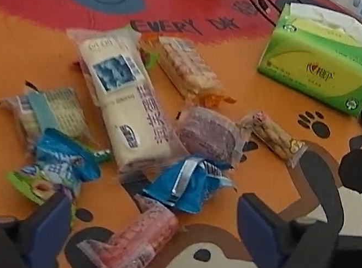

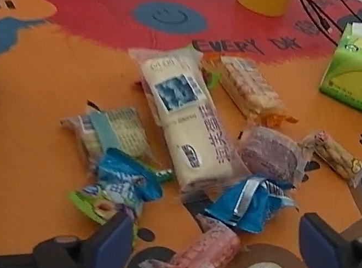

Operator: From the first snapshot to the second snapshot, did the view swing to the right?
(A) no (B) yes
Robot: A
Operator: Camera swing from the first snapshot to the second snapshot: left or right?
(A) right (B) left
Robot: B
